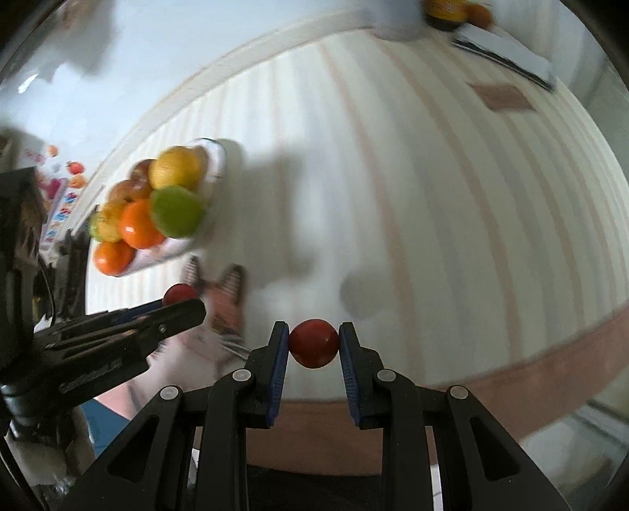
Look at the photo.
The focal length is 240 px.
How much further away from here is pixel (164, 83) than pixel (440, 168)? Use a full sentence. Along the viewing axis, pixel (164, 83) lies beyond pixel (440, 168) by 113 millimeters.
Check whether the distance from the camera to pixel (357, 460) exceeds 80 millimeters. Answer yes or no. yes
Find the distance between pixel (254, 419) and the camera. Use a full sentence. In this image, the depth of pixel (254, 419) is roughly 61 millimeters.
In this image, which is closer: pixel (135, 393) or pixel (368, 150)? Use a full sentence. Of pixel (135, 393) and pixel (368, 150), nearest the camera position is pixel (368, 150).
